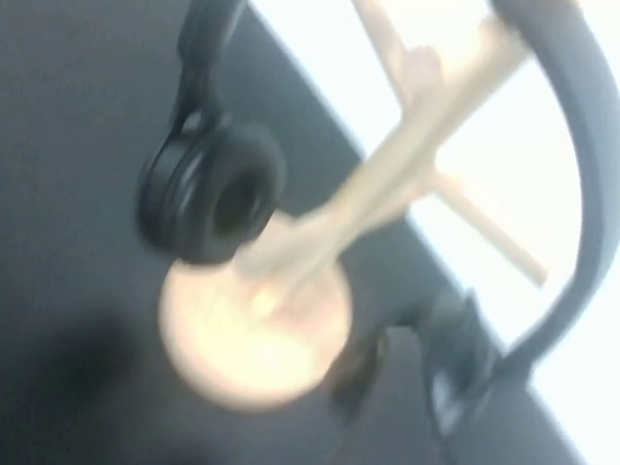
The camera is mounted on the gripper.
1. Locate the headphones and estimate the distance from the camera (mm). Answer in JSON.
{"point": [210, 190], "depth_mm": 324}
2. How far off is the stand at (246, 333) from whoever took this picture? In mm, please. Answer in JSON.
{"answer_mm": 432}
